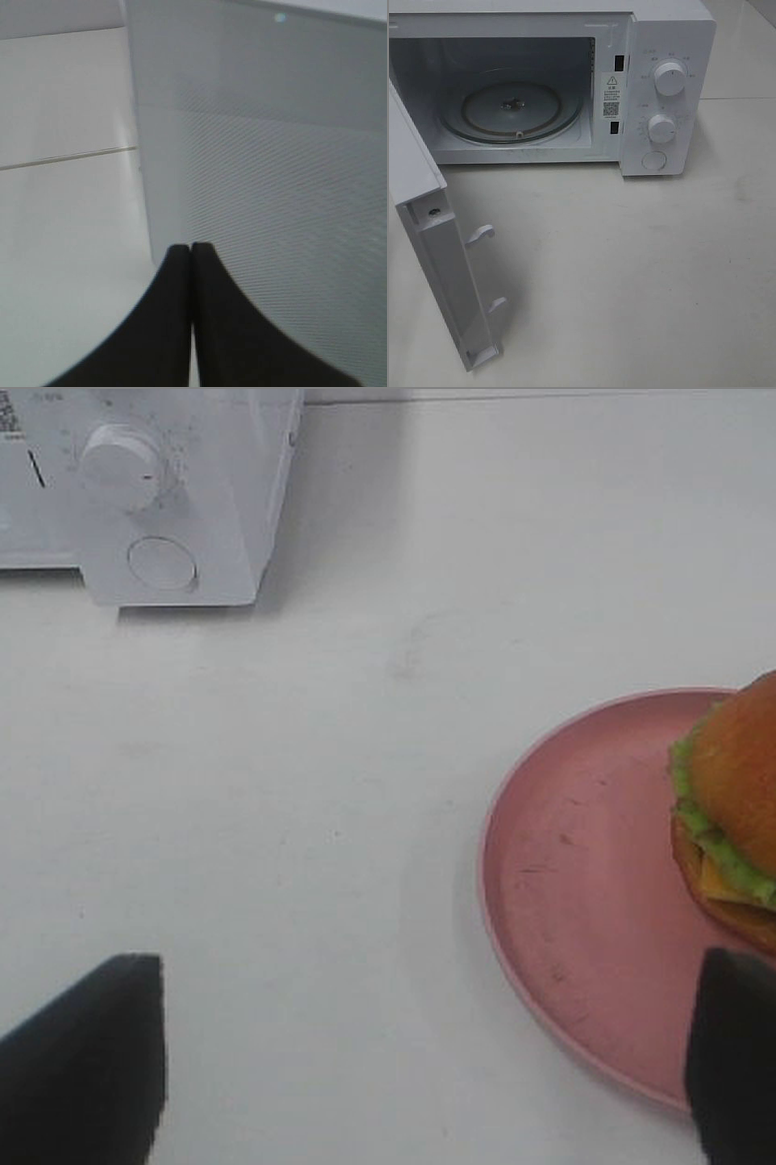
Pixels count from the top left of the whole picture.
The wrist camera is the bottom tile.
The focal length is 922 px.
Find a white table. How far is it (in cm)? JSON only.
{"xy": [298, 852], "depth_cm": 42.8}
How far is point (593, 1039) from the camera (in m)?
0.358
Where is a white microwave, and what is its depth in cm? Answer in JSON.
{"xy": [195, 482], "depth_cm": 45.7}
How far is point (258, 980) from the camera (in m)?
0.387
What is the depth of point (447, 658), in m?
0.507
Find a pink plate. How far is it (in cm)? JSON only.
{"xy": [575, 908], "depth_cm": 39.6}
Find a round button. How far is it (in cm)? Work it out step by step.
Location: (161, 566)
Edges: (128, 563), (195, 563)
Size in pixels = 195 - 128 = 67 px
True size: about 3.6 cm
Distance = focal length * true size / size in pixels = 922 * 3.6 / 67 = 49.5 cm
